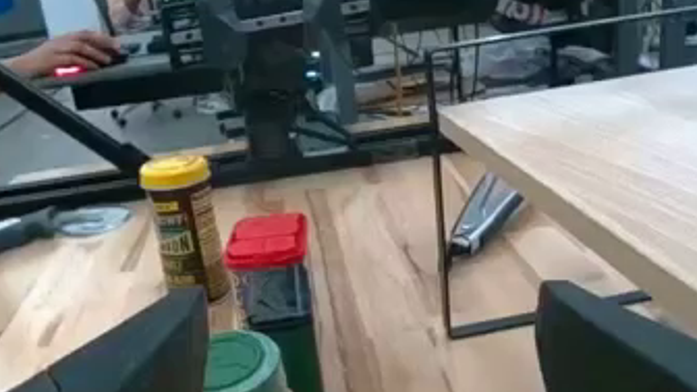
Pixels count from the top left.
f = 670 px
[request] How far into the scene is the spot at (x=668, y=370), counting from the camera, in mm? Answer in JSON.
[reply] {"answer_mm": 76}
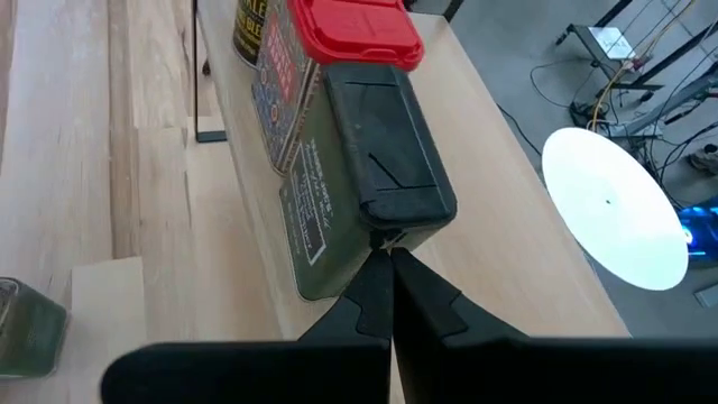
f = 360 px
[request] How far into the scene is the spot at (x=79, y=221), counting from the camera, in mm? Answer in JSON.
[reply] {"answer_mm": 278}
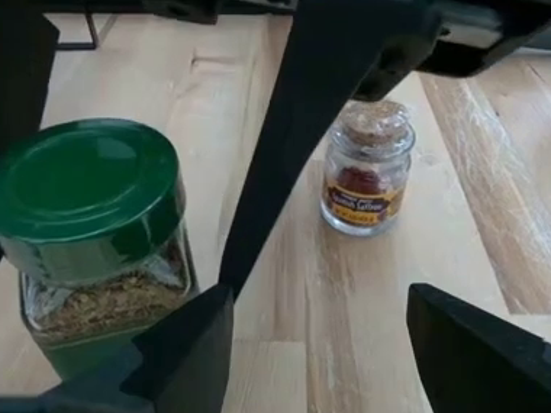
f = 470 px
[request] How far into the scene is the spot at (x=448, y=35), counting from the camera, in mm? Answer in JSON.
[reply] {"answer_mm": 118}
